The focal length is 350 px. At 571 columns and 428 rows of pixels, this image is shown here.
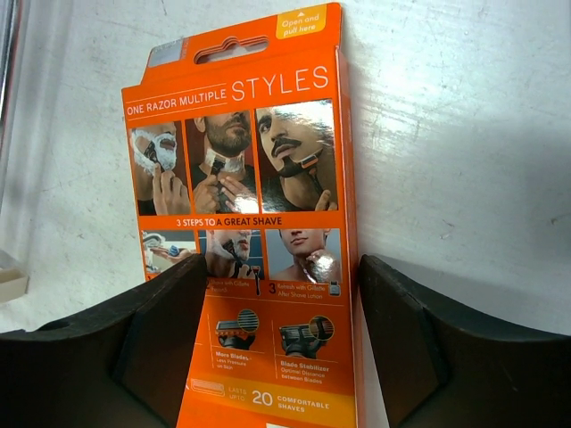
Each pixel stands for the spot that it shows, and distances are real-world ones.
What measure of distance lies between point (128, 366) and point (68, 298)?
0.184 metres

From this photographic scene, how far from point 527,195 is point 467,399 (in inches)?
3.67

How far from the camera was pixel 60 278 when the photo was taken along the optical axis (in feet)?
0.747

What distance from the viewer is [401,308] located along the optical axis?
9.4 centimetres

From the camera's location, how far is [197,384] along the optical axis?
6.37 inches

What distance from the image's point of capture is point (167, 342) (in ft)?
0.339

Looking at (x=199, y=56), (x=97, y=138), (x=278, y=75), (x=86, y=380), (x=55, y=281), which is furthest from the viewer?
(x=55, y=281)

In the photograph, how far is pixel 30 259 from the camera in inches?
9.29

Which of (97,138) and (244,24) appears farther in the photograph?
(97,138)

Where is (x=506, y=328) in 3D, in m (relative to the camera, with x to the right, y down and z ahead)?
(0.044, 0.023, 0.068)

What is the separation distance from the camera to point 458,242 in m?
0.137

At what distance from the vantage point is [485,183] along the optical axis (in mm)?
130

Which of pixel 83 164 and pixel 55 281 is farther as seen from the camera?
pixel 55 281

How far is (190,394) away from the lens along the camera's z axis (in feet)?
0.539

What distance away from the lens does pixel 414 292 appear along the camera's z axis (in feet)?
0.317

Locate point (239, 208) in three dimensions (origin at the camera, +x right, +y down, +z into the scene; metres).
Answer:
(-0.018, -0.002, 0.140)

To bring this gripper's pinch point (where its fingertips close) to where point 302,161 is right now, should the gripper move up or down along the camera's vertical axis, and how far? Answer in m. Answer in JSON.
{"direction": "up", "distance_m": 0.037}

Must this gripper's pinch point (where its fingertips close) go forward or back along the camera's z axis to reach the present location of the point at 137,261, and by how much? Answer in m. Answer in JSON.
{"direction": "forward", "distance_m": 0.051}

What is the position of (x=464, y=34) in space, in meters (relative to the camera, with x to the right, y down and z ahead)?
(0.066, -0.065, 0.126)

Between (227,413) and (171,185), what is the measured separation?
105 millimetres

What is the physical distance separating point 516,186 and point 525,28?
0.054 metres

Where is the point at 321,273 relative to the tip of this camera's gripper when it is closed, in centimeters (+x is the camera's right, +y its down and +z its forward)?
(1.7, 0.4, -1.8)

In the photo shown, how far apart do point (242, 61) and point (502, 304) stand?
13.7 cm

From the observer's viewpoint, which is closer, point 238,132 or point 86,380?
point 86,380

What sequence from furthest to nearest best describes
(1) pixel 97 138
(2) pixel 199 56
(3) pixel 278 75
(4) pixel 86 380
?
1. (1) pixel 97 138
2. (2) pixel 199 56
3. (3) pixel 278 75
4. (4) pixel 86 380

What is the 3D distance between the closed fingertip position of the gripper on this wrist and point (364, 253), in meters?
0.038
